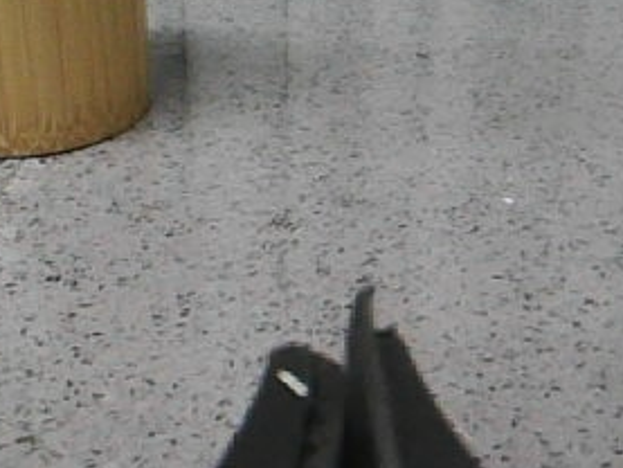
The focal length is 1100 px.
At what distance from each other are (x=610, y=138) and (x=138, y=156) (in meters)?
0.15

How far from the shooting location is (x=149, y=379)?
0.25 m

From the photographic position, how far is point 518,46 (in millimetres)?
427

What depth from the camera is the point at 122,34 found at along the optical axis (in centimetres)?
34.6

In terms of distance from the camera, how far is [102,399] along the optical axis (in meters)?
0.25

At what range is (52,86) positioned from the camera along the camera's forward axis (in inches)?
13.17

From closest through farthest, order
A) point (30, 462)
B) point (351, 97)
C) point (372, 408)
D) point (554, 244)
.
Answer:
point (372, 408)
point (30, 462)
point (554, 244)
point (351, 97)

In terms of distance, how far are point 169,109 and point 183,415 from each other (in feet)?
0.52

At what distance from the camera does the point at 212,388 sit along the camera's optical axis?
251 millimetres

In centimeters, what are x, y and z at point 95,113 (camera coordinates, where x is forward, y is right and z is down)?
(34.7, -6.8, -3.8)

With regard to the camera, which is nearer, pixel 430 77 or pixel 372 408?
pixel 372 408

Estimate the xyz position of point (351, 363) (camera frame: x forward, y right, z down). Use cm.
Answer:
(10.9, 0.4, 1.2)

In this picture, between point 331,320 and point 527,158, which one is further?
point 527,158

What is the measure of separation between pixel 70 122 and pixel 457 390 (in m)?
0.16

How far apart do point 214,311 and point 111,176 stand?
78 mm

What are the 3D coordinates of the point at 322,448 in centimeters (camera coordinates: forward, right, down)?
(9.2, 0.1, 1.7)

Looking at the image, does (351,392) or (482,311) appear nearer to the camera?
(351,392)

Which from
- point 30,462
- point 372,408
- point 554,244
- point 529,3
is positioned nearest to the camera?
point 372,408

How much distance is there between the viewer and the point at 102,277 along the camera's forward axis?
0.29 m

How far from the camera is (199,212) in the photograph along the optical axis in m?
0.32

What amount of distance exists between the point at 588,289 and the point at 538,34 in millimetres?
183

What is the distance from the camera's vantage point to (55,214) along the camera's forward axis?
0.32m

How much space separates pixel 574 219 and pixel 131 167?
0.13 m
